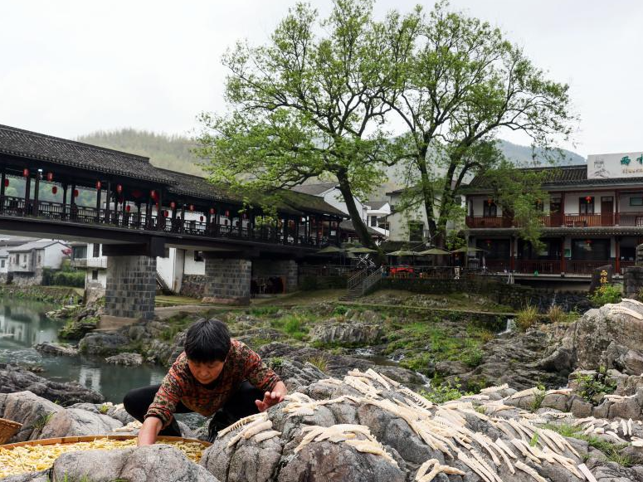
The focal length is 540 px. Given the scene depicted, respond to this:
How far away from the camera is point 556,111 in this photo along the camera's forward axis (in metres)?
28.7

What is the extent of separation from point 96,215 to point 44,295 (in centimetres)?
2965

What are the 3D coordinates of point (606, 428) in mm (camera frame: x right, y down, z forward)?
(3925, 2577, 7383)

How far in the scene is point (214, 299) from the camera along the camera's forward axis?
34.7 metres

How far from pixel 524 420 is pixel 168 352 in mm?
18774

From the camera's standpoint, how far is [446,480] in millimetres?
3801

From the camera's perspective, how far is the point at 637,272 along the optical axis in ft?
53.9

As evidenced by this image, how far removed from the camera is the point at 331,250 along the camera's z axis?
37460mm

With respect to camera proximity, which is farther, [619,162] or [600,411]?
[619,162]

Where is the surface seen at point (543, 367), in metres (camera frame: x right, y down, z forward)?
(6.35, 3.62, 15.37)

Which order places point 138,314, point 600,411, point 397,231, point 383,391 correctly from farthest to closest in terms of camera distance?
1. point 397,231
2. point 138,314
3. point 600,411
4. point 383,391

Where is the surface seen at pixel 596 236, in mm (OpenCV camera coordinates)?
(15908, -292, 31059)

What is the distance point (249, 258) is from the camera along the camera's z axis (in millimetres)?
34966

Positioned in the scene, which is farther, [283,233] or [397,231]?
[397,231]

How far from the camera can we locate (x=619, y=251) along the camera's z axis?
31131 mm

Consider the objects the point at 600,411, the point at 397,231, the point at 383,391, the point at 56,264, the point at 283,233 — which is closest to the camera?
the point at 383,391

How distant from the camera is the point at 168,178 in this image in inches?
1141

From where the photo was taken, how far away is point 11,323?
34.6m

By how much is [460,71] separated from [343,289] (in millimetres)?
14713

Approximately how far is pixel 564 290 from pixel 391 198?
21.3 metres

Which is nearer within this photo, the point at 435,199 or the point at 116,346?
the point at 116,346

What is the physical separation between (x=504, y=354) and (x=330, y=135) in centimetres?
1584

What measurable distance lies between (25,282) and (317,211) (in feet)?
117
